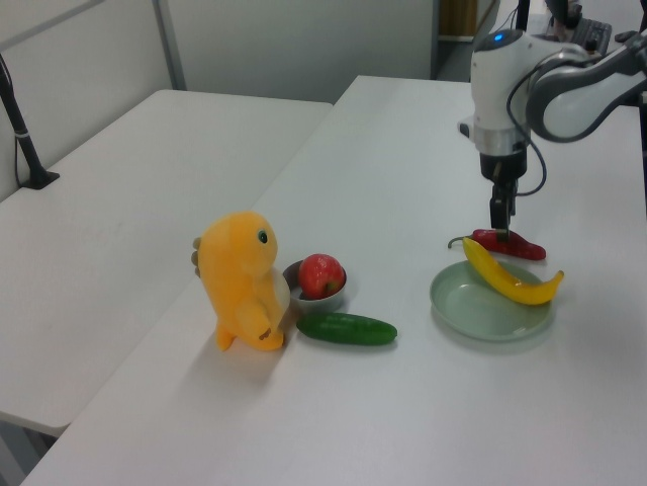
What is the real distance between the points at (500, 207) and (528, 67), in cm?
22.6
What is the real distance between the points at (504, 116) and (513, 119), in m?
0.014
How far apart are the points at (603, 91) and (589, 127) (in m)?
0.051
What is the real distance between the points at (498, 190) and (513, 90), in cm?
18.2
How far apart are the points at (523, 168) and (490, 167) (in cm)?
5.4
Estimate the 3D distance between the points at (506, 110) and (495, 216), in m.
0.180
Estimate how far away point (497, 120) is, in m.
0.950
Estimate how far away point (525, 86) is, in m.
0.924
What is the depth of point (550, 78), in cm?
84.5
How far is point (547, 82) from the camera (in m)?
0.842
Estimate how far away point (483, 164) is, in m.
1.027
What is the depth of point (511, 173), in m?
1.009
